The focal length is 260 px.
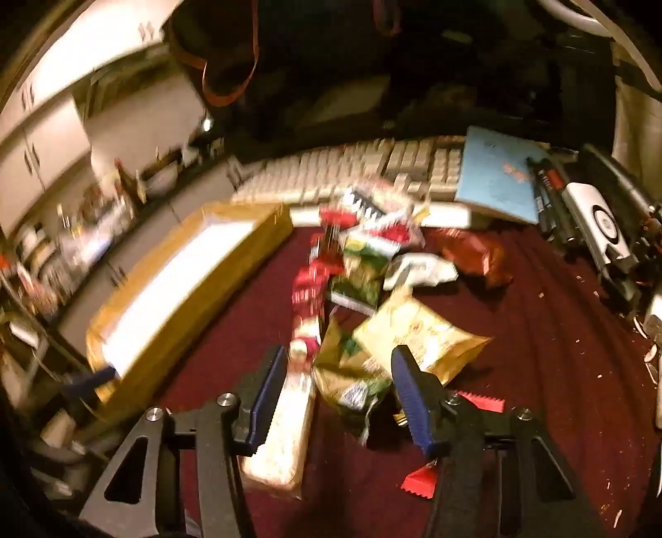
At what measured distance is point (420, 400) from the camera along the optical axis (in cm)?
7.7

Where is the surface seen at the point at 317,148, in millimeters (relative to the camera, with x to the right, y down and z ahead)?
(-35, -244, 413)

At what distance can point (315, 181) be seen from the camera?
0.353 meters

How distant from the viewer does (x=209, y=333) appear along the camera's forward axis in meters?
0.251

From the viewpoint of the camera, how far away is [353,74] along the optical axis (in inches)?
10.70

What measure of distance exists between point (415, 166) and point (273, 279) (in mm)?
224

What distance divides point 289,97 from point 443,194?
0.982 ft

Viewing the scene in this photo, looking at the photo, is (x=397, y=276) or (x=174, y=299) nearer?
(x=397, y=276)

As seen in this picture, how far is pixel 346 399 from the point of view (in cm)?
12.8

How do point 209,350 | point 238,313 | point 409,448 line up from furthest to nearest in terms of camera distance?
1. point 238,313
2. point 209,350
3. point 409,448

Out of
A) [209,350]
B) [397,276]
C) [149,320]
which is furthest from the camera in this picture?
[149,320]

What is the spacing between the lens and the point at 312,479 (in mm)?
129

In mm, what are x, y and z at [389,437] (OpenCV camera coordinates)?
(32, 94, 136)

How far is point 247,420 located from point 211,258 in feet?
1.154

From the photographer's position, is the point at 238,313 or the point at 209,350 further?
the point at 238,313

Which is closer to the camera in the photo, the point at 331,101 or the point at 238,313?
the point at 238,313

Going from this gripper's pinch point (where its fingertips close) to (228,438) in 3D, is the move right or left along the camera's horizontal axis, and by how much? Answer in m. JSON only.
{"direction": "left", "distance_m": 0.033}

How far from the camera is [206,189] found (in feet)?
3.481

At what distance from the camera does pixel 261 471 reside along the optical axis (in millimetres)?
130

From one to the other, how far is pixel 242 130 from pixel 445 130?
384 millimetres

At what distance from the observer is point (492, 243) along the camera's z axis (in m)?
0.169

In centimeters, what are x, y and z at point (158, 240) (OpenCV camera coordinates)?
(-77.6, -19.3, 90.5)

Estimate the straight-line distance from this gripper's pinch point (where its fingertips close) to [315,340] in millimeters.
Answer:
56

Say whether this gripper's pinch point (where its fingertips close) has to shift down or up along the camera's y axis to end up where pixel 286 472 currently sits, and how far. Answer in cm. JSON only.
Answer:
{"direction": "down", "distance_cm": 8.1}

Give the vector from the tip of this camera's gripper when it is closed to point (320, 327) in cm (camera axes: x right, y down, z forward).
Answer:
(-1.3, -0.4, 6.3)

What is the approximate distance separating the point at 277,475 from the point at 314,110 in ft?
1.518

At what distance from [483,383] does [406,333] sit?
2.48 inches
